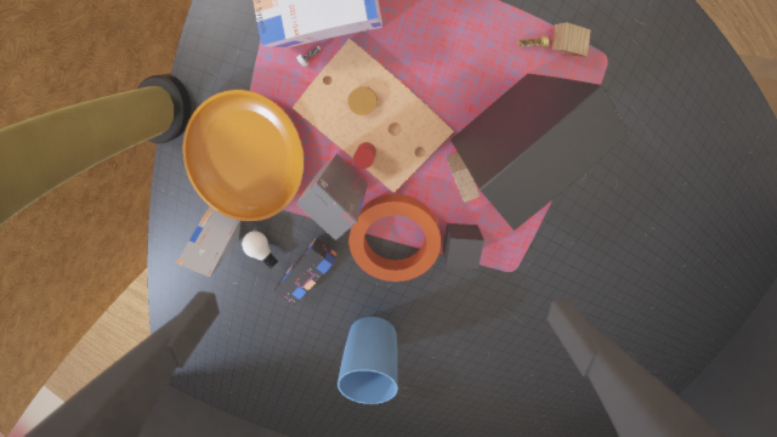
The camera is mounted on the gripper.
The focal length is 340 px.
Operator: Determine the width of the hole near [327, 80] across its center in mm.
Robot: 10
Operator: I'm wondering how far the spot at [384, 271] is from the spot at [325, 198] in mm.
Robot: 159
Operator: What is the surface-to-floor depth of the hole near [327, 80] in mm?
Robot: 7
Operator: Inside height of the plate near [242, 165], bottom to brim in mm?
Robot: 19
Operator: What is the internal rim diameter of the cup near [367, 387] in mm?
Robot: 75
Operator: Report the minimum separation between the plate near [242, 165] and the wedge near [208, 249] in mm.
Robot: 13
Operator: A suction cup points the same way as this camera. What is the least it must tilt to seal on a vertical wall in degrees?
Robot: 64
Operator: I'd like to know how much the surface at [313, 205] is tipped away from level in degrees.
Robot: 0
